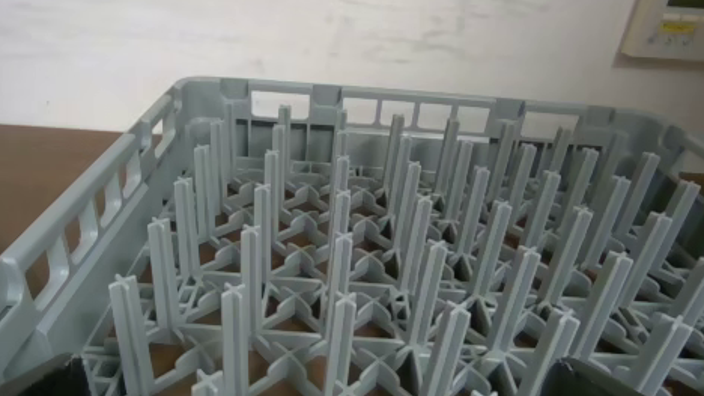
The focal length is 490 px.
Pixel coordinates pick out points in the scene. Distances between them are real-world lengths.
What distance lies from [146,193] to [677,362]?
0.39 metres

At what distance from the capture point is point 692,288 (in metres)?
0.31

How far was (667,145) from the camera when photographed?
485 mm

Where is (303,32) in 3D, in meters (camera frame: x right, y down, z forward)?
(-0.057, -0.191, 0.561)

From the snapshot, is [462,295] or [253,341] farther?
[462,295]

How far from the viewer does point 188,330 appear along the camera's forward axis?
301 mm

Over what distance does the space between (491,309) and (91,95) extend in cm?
52.2

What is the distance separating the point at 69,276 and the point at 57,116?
0.42 meters

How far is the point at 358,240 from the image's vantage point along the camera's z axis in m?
0.42

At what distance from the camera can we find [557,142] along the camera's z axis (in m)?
0.50

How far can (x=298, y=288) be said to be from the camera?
351 millimetres

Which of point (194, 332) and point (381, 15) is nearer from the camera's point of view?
point (194, 332)

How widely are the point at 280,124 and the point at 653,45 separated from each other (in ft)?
1.46

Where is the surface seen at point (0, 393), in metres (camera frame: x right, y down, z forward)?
(-0.053, 0.029, 0.069)

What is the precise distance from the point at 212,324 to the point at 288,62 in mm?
354

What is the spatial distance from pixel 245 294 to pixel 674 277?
0.36 m

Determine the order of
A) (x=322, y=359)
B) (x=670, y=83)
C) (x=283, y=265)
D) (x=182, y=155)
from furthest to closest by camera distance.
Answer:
(x=670, y=83)
(x=182, y=155)
(x=283, y=265)
(x=322, y=359)

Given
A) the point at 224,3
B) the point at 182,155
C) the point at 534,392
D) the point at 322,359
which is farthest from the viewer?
the point at 224,3

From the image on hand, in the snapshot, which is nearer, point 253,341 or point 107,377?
point 107,377

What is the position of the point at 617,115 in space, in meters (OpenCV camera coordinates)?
(0.268, -0.084, 0.514)

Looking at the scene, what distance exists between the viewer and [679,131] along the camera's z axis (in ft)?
1.55

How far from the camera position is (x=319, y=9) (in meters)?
0.55

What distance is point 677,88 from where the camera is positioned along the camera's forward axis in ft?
2.02
